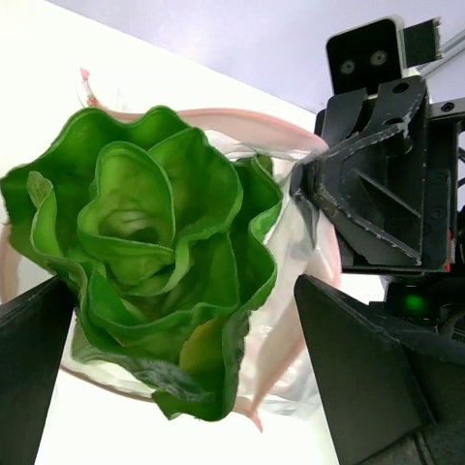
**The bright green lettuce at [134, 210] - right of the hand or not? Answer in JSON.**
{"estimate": false}

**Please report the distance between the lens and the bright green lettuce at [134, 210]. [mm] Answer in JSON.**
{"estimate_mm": 128}

